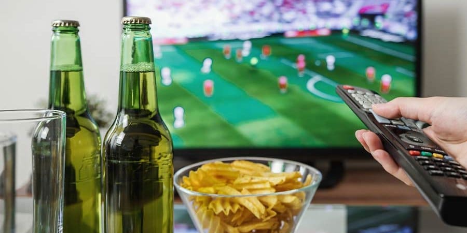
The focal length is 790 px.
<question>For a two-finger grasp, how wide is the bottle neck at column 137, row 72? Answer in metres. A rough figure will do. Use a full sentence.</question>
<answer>The breadth of the bottle neck at column 137, row 72 is about 0.04 metres.</answer>
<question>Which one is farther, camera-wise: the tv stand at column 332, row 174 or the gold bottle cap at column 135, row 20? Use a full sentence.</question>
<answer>Of the tv stand at column 332, row 174 and the gold bottle cap at column 135, row 20, the more remote from the camera is the tv stand.</answer>
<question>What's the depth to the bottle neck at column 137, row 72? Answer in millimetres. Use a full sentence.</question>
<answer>In camera coordinates, the bottle neck at column 137, row 72 has a depth of 906 millimetres.</answer>
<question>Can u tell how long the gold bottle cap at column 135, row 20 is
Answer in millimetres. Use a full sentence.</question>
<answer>The actual length of the gold bottle cap at column 135, row 20 is close to 33 millimetres.</answer>
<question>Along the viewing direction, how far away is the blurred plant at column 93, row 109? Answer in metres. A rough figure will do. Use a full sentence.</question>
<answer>The camera sees the blurred plant at column 93, row 109 at a depth of 1.59 metres.</answer>
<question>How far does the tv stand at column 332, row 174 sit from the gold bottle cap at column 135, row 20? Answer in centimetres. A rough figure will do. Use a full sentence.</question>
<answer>The distance from the gold bottle cap at column 135, row 20 to the tv stand at column 332, row 174 is 82 centimetres.</answer>
